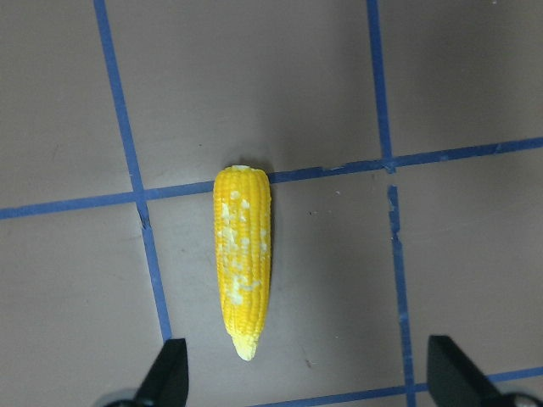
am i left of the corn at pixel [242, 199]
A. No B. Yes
A.

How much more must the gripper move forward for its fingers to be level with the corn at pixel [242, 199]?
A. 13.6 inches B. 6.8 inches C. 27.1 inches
B.

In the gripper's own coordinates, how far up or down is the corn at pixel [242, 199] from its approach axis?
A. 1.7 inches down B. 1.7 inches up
B.

